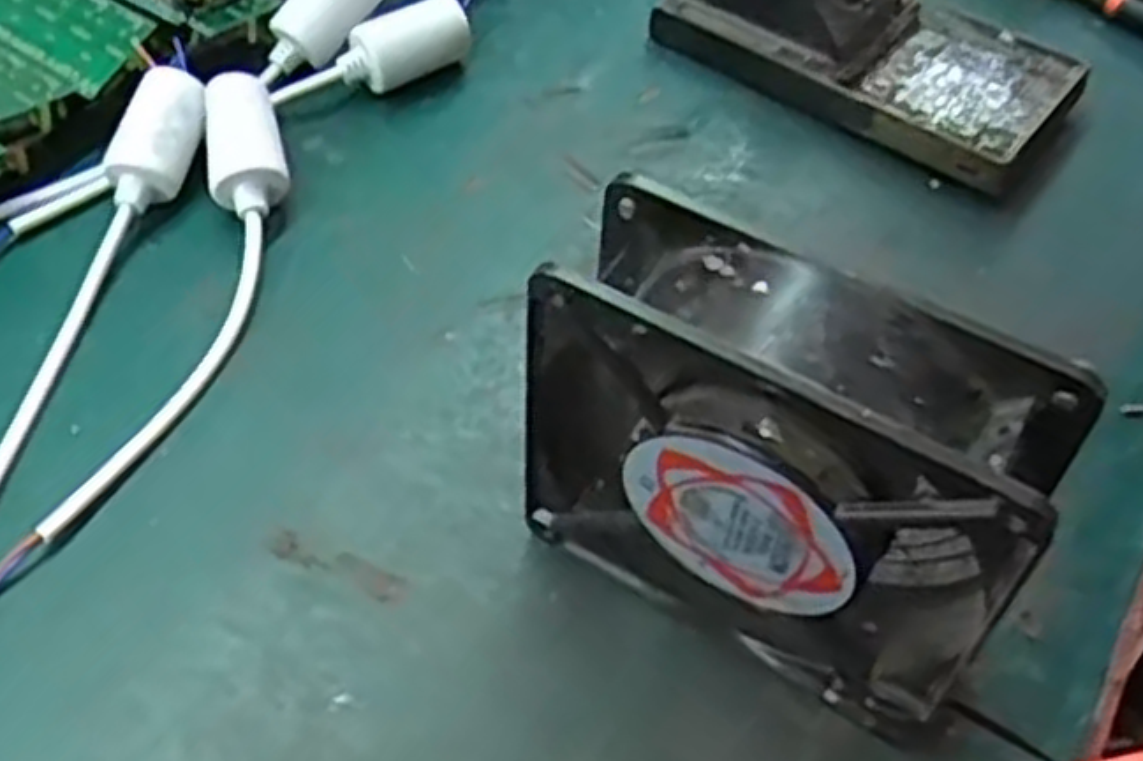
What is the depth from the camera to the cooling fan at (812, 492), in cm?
30.1
